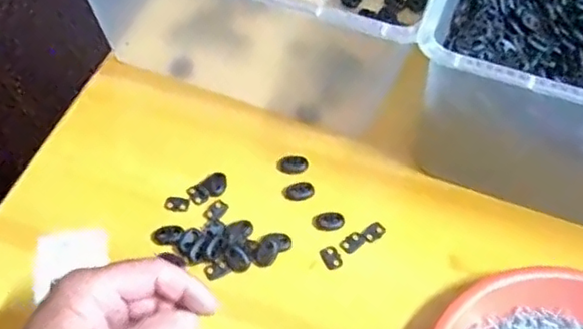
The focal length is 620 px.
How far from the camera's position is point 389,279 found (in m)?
0.459

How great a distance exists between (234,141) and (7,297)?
20.4 cm

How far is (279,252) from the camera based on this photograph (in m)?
0.459

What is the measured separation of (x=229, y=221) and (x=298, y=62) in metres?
0.177

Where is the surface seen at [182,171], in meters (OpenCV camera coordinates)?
(-0.086, 0.005, 0.494)

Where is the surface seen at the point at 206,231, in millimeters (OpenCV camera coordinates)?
(-63, 49, 462)

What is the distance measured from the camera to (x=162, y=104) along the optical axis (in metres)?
0.517

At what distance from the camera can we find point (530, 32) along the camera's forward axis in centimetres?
55.6

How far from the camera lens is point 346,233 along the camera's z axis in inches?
18.68

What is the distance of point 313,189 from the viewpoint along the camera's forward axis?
49.1 centimetres

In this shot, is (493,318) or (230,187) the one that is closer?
(493,318)

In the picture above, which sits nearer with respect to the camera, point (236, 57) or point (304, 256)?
point (304, 256)

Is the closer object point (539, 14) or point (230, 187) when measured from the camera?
point (230, 187)

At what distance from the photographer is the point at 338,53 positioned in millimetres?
580

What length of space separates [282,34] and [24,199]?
273mm

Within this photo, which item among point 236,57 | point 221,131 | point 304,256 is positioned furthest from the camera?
point 236,57

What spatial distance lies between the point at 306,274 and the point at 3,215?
230 millimetres

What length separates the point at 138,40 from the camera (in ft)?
1.922

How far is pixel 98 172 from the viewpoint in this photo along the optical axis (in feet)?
1.603

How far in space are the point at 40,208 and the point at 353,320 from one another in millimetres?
248

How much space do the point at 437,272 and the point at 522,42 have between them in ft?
0.736

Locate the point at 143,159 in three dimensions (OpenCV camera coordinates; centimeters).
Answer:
(-11.7, -0.4, 49.5)

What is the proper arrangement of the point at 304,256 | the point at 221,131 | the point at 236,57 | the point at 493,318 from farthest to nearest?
the point at 236,57 > the point at 221,131 > the point at 304,256 > the point at 493,318
